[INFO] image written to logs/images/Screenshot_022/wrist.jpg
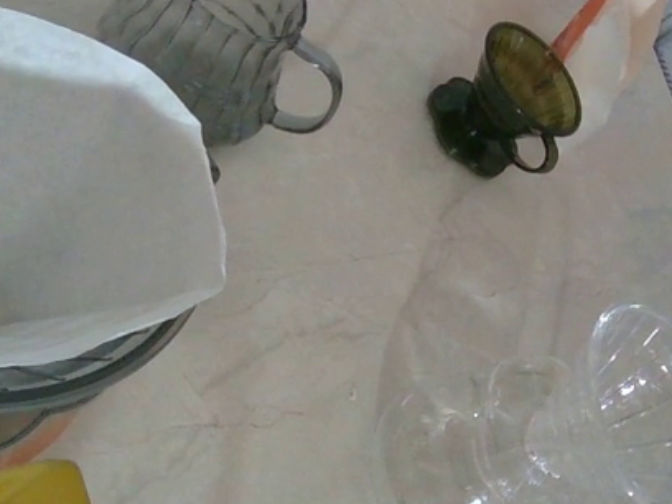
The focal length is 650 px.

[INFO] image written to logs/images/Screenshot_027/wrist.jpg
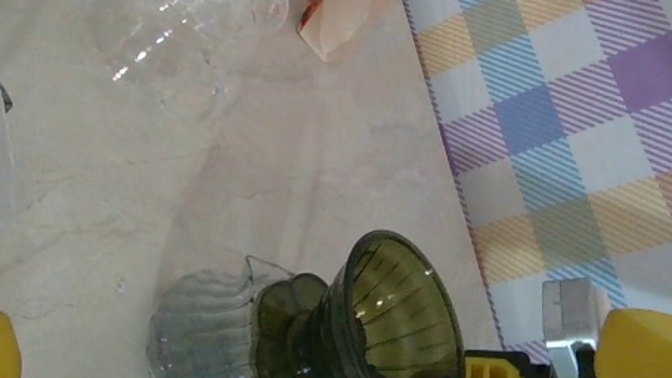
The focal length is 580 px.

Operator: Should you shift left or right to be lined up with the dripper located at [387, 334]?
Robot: Right.
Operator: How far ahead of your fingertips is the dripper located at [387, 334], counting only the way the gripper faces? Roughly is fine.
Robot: 0.19 m.
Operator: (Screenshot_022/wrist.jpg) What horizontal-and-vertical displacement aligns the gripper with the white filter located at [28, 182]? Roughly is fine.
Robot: Left: 0.11 m and up: 0.01 m.
